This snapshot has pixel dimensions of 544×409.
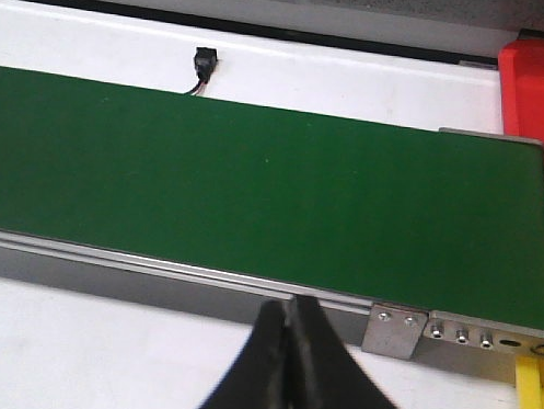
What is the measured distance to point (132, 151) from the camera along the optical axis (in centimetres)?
39.0

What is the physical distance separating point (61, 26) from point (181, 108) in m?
0.265

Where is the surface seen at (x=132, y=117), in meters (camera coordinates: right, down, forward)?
(-0.105, -0.066, 0.410)

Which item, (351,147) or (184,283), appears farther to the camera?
(351,147)

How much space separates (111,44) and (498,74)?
402 mm

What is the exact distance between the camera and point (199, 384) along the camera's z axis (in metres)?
0.363

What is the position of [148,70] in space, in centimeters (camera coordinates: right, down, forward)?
(-12.5, -13.5, 54.7)

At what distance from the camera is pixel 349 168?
376 millimetres

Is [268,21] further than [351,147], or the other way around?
[268,21]

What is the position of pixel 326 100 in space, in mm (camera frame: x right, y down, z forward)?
(53, -101, 518)

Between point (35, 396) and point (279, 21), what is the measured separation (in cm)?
41.2

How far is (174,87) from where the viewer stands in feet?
1.746

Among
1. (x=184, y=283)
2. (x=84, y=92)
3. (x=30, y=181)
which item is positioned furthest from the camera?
(x=84, y=92)

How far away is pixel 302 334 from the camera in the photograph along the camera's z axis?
9.5 cm

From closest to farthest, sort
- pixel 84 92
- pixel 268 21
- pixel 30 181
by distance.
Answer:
pixel 30 181 < pixel 84 92 < pixel 268 21

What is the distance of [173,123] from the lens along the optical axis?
405mm

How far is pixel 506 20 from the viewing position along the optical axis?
19.08 inches

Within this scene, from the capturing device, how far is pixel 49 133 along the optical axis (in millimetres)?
402

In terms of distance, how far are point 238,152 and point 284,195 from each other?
0.166 feet

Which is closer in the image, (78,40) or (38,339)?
(38,339)

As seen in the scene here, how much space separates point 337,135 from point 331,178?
0.040 meters

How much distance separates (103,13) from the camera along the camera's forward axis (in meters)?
0.606
